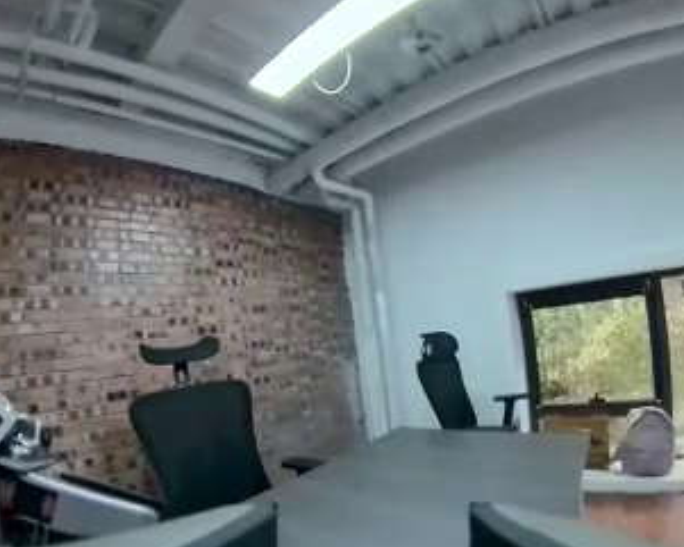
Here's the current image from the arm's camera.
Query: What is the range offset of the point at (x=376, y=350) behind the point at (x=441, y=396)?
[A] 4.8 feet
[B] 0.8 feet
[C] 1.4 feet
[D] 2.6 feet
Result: D
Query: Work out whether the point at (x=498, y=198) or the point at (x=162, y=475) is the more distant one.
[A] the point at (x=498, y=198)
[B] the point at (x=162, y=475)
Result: A
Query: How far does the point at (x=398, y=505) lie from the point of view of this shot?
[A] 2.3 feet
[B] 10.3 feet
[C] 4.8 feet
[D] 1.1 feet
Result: A
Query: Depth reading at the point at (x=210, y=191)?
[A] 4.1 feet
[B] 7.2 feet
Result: B
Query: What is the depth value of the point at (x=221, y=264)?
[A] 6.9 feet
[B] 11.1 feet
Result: A
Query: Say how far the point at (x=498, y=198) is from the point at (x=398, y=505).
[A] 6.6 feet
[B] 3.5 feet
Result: A
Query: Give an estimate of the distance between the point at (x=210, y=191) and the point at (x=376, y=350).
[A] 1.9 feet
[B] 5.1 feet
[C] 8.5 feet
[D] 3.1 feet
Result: B
